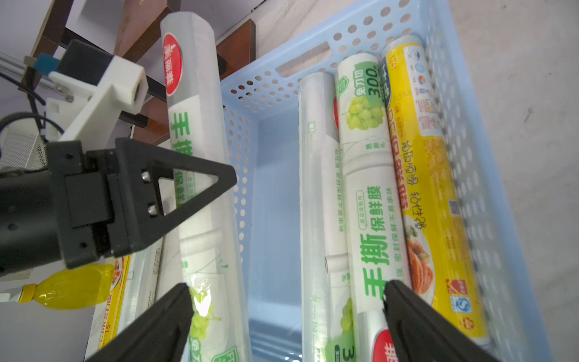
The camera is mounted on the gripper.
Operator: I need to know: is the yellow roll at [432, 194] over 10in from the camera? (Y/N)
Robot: N
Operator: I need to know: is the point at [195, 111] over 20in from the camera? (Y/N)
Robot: N
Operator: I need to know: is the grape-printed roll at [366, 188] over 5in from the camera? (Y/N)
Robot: Y
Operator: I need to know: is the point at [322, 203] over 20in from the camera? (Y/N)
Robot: N
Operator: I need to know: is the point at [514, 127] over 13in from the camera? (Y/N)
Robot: N
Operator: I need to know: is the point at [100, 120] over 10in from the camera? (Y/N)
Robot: N
